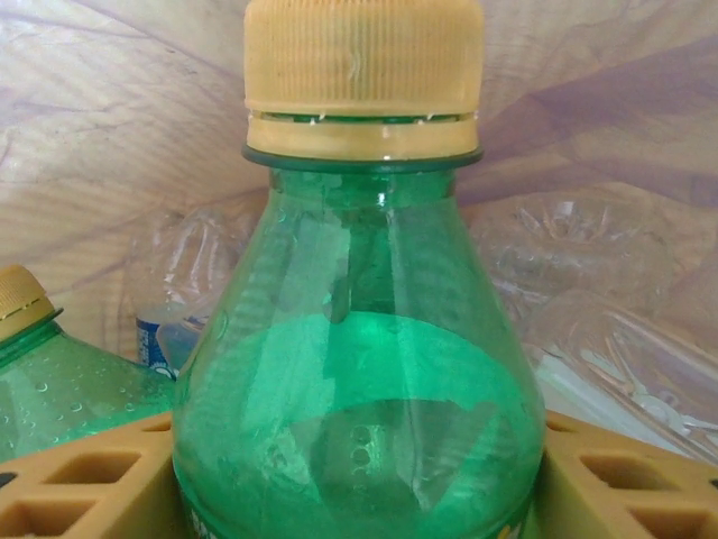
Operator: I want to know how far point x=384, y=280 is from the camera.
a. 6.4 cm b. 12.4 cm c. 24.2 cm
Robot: a
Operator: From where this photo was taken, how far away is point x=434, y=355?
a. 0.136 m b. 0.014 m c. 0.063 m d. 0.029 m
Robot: c
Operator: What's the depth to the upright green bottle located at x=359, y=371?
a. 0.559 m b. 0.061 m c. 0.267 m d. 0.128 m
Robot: b
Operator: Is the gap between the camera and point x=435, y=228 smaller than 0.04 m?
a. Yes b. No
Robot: b
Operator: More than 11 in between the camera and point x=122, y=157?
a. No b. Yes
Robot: a
